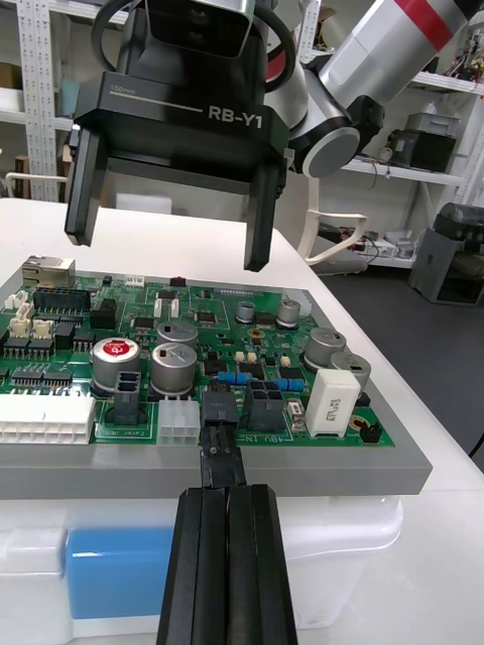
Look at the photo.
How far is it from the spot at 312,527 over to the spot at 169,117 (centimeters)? about 20.7 centimetres
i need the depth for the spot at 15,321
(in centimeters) about 18.1 centimetres
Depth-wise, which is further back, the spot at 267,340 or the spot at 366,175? the spot at 366,175
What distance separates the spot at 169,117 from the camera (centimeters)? about 19.9 centimetres
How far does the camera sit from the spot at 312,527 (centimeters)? about 17.3 centimetres
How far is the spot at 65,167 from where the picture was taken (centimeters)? about 239.6 centimetres
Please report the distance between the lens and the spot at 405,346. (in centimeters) about 244.6 centimetres
